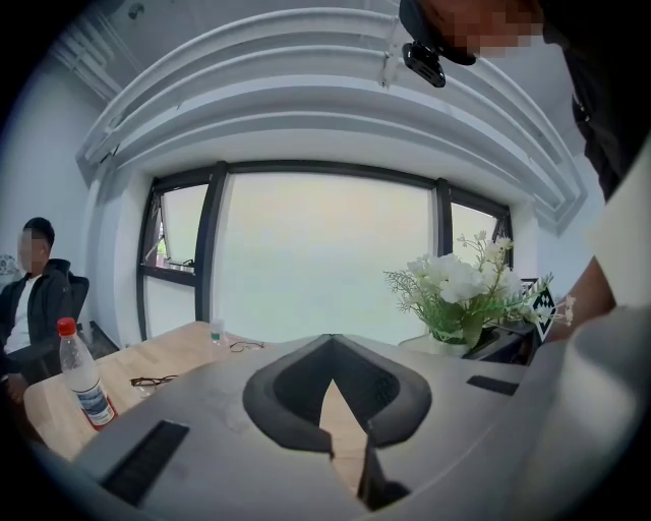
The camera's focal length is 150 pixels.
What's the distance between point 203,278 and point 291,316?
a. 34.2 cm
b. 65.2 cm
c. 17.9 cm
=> b. 65.2 cm
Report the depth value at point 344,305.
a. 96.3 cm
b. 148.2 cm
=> a. 96.3 cm
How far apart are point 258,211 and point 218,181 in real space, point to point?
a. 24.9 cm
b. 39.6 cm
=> b. 39.6 cm
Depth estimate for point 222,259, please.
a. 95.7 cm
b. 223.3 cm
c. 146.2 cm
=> a. 95.7 cm
